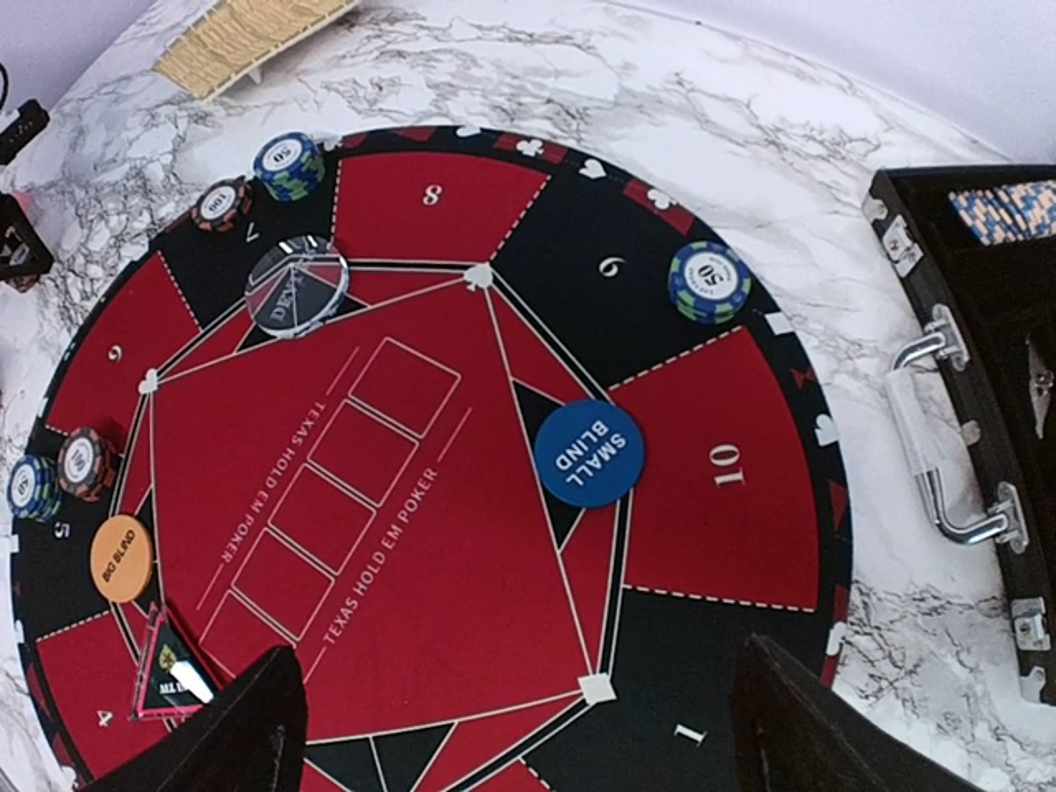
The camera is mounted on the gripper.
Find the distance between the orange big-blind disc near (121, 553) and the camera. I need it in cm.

Somewhere near 25.0 centimeters.

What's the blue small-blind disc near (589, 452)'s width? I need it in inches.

Probably around 1.9 inches.

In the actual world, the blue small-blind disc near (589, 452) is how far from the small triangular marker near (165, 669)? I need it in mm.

Approximately 236 millimeters.

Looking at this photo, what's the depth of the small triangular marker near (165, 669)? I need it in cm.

Maybe 22.4 centimeters.

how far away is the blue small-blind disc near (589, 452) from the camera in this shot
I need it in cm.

Estimated at 24.6 centimeters.

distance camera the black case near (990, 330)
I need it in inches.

About 9.0 inches from the camera.

